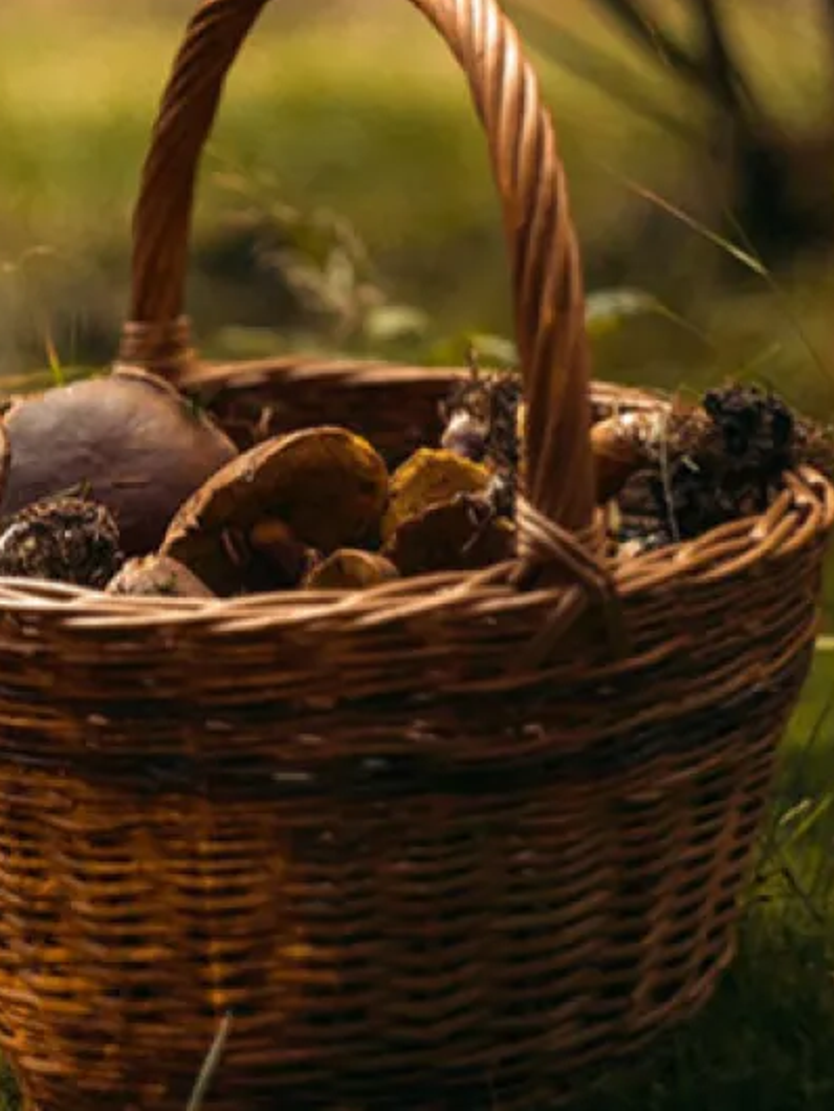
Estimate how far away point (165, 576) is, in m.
1.967
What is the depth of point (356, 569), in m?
1.944
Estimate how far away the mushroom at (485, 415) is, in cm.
233.4
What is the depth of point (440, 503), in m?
2.033
